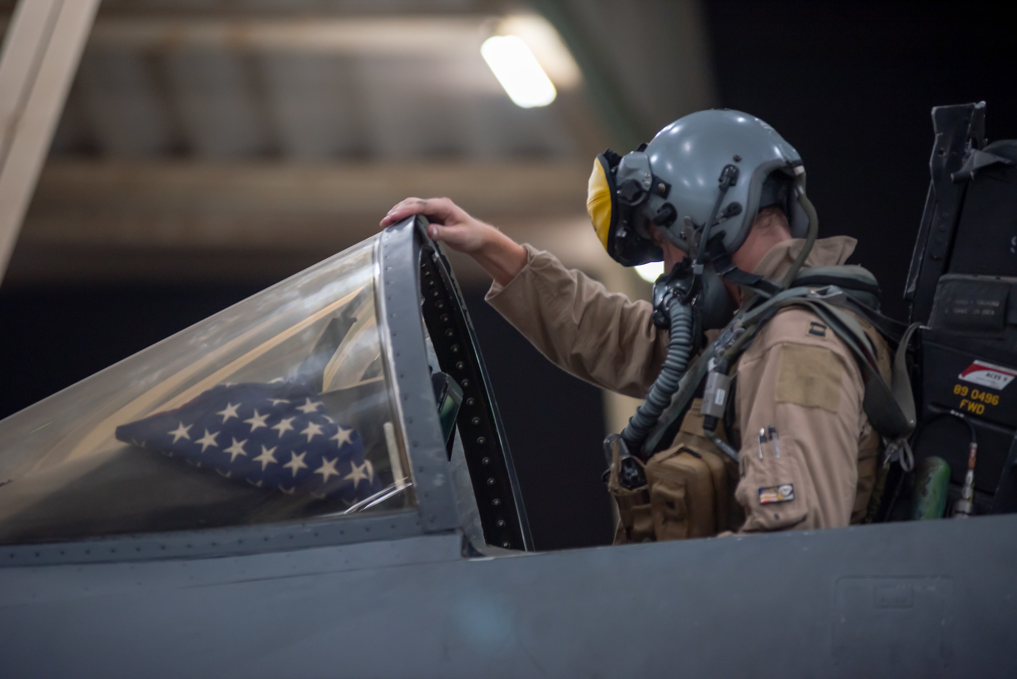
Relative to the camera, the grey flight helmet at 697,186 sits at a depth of 1.87 m.
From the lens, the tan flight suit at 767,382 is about 1.63 m away.
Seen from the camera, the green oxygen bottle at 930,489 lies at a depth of 1.71 m.
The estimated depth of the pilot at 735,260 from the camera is 1.94 m.
